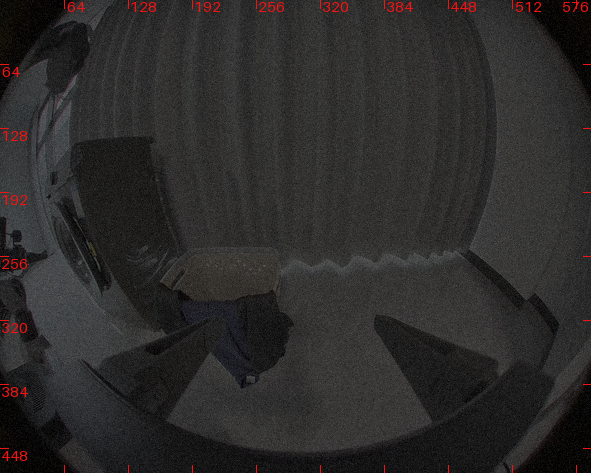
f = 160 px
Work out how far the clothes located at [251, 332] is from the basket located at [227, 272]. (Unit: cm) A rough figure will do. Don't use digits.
Thirty-four centimetres.
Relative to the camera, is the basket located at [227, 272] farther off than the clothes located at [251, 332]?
Yep.
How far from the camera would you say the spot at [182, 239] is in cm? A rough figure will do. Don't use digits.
Eighty-eight centimetres.
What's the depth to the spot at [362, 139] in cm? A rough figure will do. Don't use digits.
Sixty-five centimetres.
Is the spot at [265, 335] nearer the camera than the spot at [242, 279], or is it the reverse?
The spot at [265, 335].
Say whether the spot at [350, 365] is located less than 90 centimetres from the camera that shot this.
Yep.
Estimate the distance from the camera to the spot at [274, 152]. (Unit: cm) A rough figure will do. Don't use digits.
Sixty-eight centimetres.
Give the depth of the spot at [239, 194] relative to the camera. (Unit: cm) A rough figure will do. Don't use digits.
Seventy-seven centimetres.
